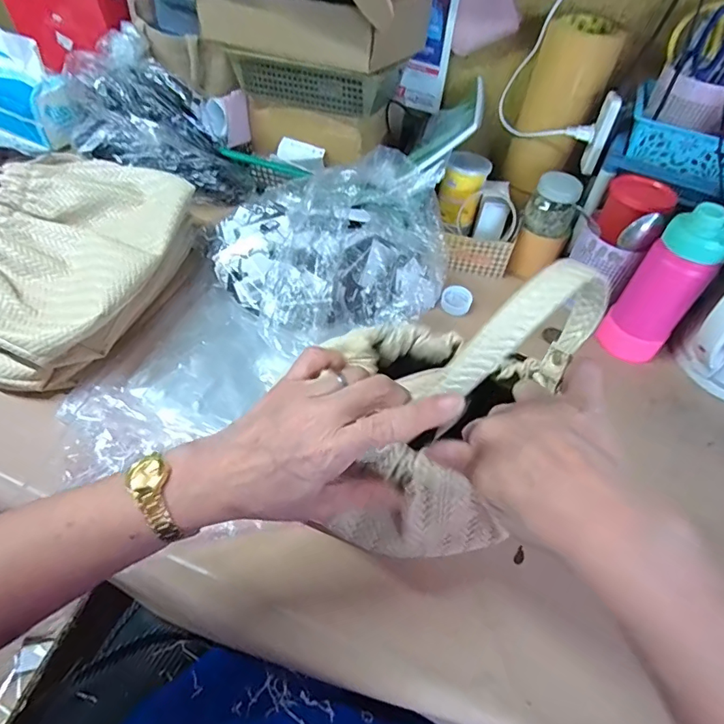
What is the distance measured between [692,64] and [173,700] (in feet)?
2.883

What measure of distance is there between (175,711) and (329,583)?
15.6 centimetres

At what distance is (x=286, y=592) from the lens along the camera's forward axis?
1.409ft

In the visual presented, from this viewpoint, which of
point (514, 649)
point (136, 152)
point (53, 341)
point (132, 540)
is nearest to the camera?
point (132, 540)

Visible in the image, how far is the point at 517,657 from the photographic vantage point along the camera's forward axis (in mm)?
396

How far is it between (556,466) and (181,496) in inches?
8.23

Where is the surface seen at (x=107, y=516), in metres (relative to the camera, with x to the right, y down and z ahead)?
(-0.145, 0.088, 0.275)

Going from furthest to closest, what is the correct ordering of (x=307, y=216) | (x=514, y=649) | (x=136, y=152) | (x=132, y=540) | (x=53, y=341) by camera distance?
(x=136, y=152) > (x=307, y=216) > (x=53, y=341) > (x=514, y=649) > (x=132, y=540)

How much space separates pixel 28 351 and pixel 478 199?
625mm

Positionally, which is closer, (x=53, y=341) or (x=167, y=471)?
(x=167, y=471)

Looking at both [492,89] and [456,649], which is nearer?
[456,649]

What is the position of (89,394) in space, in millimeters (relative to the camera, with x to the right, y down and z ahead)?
(-282, 34, 500)

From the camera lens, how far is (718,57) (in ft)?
1.897

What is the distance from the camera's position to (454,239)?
69.9cm

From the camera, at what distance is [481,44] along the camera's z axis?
0.741 meters

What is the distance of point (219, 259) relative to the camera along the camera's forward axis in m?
0.627

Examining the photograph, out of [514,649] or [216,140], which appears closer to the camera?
[514,649]

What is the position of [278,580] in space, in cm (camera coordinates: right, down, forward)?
(-7.5, 19.6, 43.3)

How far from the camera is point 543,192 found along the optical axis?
68.1cm

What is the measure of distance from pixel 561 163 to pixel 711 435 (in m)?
0.428

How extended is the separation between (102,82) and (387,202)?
1.550 ft

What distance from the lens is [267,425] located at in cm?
28.9

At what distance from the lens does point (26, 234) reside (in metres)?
0.569
